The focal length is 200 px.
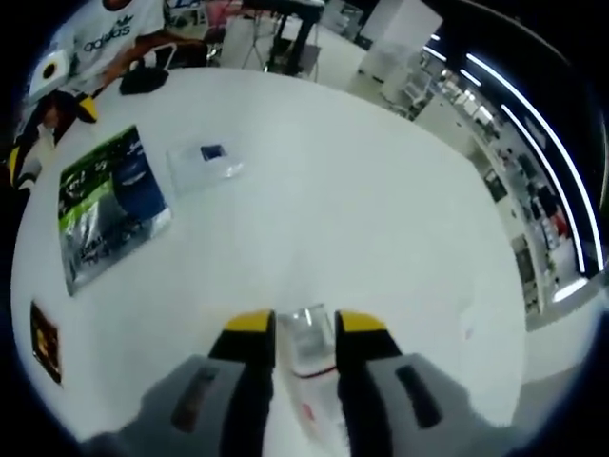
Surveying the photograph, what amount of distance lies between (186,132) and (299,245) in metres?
0.166

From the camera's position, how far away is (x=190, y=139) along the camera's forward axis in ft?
0.547

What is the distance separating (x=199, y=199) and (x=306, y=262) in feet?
0.322

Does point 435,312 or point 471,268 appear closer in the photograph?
point 435,312

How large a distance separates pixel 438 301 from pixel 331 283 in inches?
5.46

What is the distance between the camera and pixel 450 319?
0.556 ft

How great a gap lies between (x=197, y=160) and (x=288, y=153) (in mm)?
92

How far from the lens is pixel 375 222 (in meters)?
0.193

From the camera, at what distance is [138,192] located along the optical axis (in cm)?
12.1

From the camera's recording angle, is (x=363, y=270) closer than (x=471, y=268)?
Yes

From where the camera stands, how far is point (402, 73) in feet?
7.183

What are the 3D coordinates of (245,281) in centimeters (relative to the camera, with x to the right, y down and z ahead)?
(-3.9, 3.8, 12.8)

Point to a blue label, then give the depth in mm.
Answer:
[212, 150], 168 mm

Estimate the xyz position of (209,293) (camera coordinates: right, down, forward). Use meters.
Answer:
(-0.061, 0.045, 0.116)

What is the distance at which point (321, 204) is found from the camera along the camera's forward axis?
7.09 inches

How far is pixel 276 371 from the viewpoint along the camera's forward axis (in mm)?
104

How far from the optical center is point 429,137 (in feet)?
1.377

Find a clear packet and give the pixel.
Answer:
[306,355]

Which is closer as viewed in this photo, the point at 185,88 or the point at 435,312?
the point at 435,312
